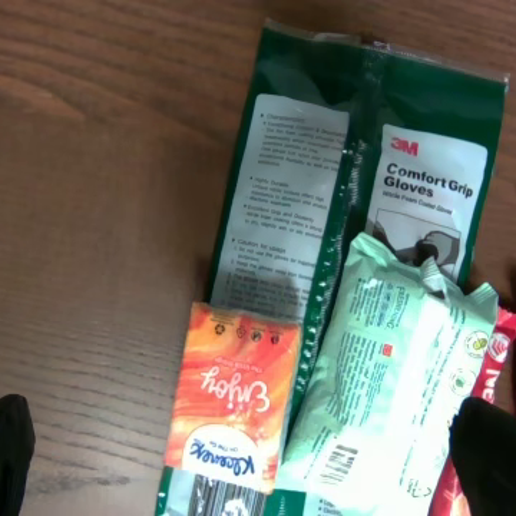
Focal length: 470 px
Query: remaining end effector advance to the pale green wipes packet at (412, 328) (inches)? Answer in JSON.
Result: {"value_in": 4.2}
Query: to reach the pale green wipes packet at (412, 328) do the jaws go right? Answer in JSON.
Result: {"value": true}
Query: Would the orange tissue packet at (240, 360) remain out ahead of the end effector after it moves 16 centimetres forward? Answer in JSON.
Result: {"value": false}
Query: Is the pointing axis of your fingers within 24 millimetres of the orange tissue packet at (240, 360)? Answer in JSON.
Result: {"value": false}
